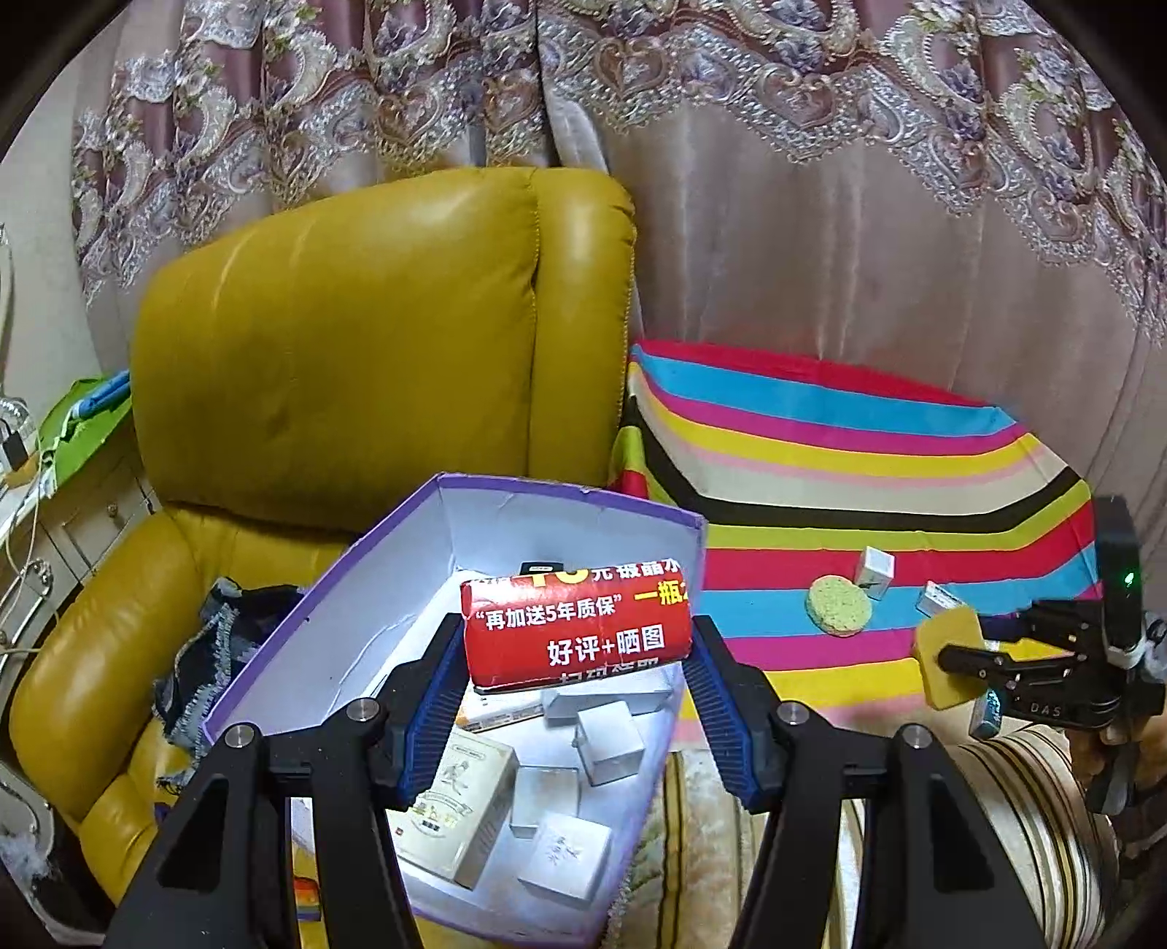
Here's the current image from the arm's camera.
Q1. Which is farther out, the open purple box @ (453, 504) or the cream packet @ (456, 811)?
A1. The open purple box.

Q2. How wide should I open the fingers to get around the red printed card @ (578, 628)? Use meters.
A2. Approximately 0.026 m.

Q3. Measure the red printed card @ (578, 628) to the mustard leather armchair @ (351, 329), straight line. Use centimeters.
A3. Approximately 35.6 cm.

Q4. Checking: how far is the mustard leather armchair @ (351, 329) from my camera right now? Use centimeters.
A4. Approximately 33.6 cm.

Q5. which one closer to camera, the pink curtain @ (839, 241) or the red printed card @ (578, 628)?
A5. The red printed card.

